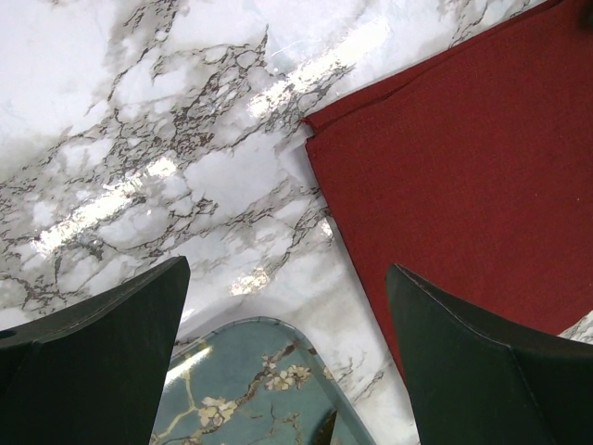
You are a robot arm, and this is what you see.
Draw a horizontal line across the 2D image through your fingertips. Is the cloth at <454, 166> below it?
no

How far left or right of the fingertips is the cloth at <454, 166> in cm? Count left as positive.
-11.8

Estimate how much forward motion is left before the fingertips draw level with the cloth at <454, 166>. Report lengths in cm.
11.9

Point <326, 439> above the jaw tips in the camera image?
no

